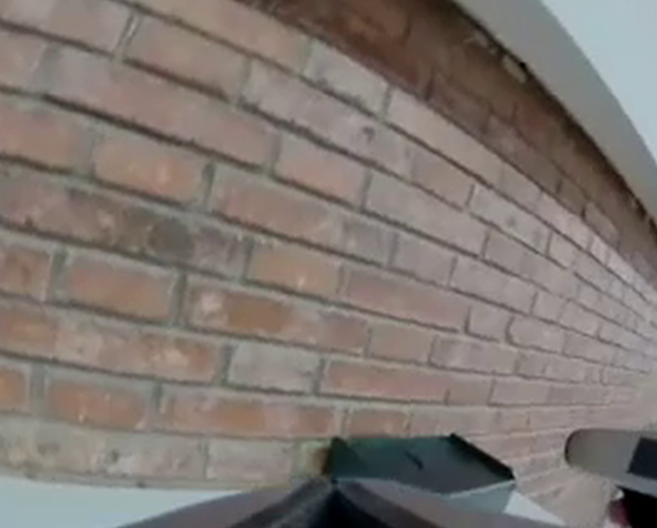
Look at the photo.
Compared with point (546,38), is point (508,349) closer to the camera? no
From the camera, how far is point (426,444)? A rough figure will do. 52 cm
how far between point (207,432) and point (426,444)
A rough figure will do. 33 cm
